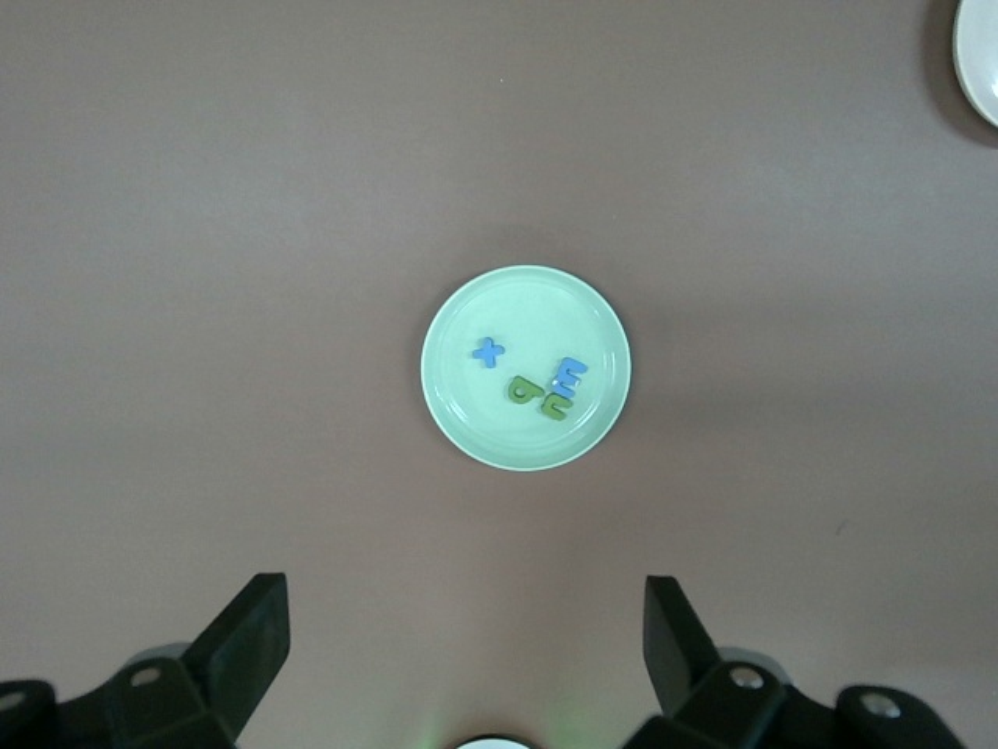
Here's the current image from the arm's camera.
Teleop here, how wide is the green plate so I can set the jaws?
A: 0.43 m
B: 0.20 m
C: 0.09 m
D: 0.04 m
=> B: 0.20 m
How far back from the lens is the green plate?
A: 0.30 m
B: 0.61 m
C: 0.07 m
D: 0.15 m
=> B: 0.61 m
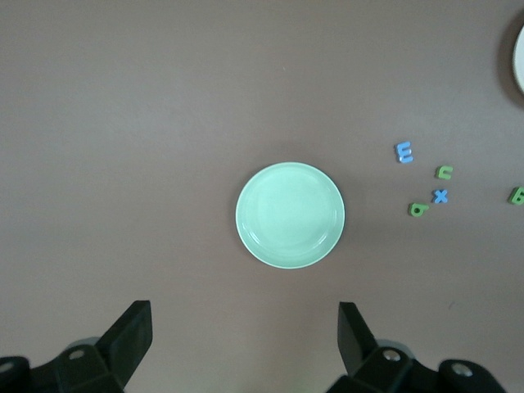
How far back from the lens is the green plate?
A: 0.88 m
B: 0.60 m
=> B: 0.60 m
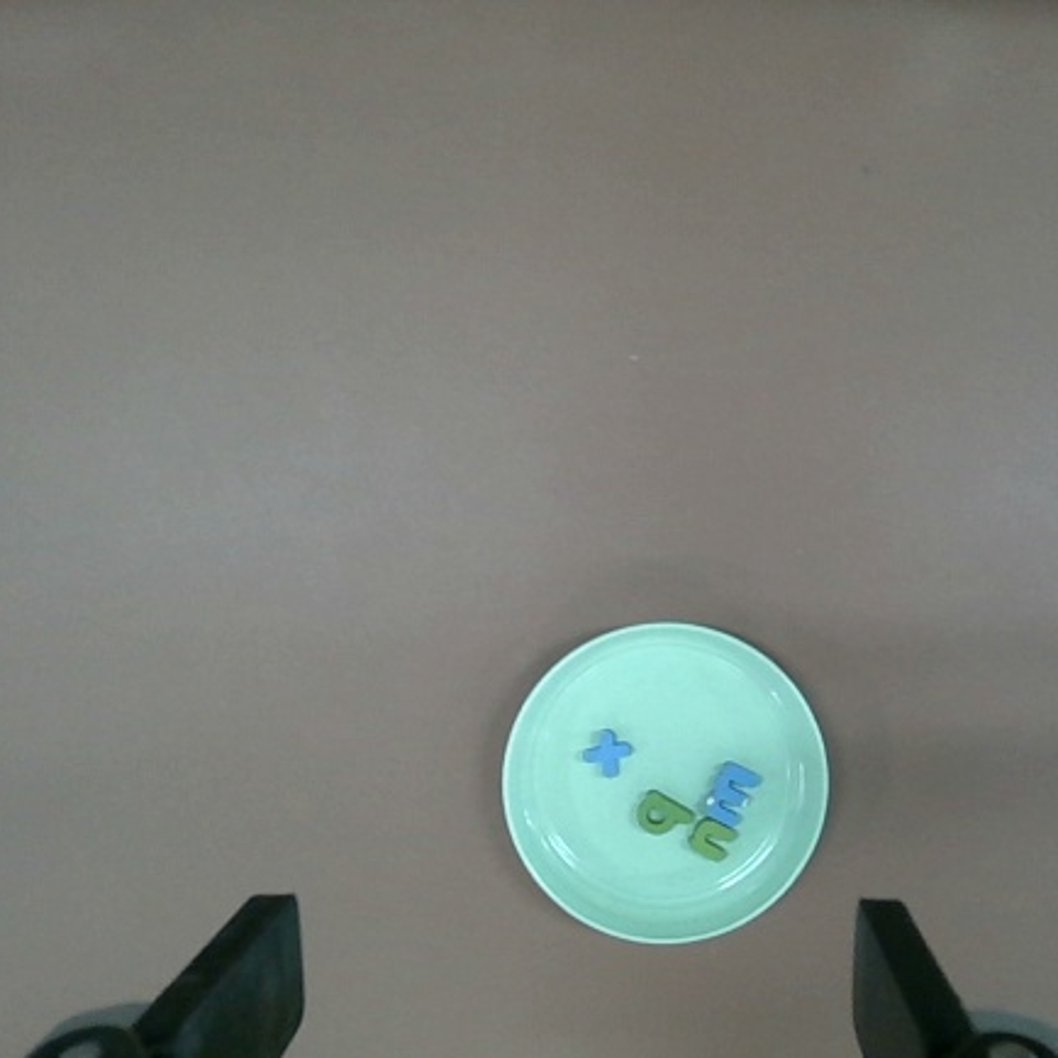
How far back from the lens is the green plate?
A: 0.60 m
B: 1.13 m
=> A: 0.60 m
